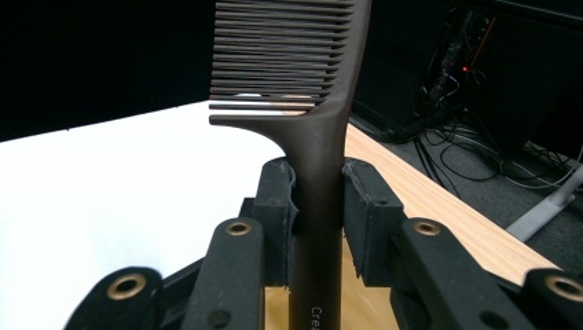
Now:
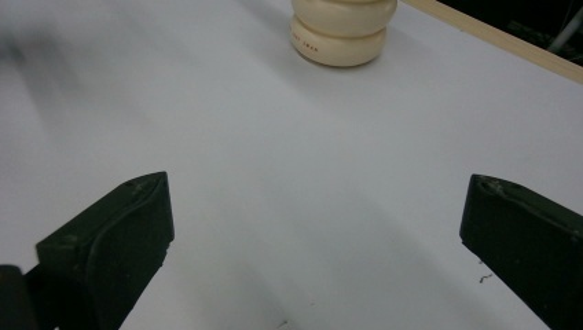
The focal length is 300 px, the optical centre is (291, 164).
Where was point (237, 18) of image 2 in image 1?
hidden
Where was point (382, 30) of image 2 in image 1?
out of view
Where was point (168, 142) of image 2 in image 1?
out of view
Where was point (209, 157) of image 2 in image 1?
out of view
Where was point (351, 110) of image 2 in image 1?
out of view
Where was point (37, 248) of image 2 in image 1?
on the gripper
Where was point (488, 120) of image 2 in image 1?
out of view
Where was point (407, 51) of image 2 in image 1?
out of view
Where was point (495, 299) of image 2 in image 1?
out of view
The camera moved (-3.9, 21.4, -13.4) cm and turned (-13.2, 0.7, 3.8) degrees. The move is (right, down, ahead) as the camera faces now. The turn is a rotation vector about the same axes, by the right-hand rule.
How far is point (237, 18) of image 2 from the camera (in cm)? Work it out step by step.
Same point in image 1: hidden, so can't triangulate
Depth ≈ 36.2 cm
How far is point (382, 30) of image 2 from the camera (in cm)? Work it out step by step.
Same point in image 1: out of view, so can't triangulate
Depth ≈ 29.2 cm
